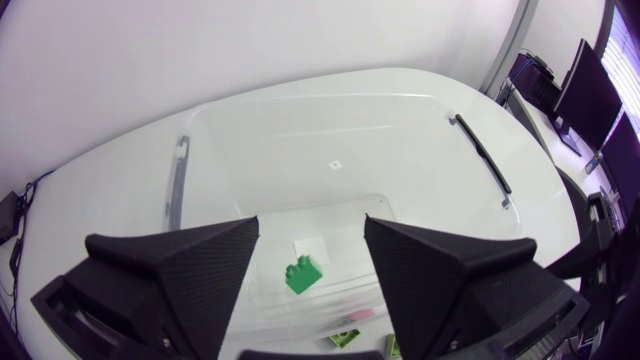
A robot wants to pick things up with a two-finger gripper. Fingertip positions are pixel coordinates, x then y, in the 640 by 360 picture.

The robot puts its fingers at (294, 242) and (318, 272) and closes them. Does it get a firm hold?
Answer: No

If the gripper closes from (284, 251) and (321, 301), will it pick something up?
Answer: Yes

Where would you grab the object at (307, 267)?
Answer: [[278, 293], [320, 262]]

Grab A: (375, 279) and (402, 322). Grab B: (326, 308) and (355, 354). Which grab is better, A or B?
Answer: B

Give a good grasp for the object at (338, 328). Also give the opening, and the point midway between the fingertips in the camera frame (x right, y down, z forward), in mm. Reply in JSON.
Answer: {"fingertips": [[338, 308], [362, 339]], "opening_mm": 53, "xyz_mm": [49, 197, 222]}

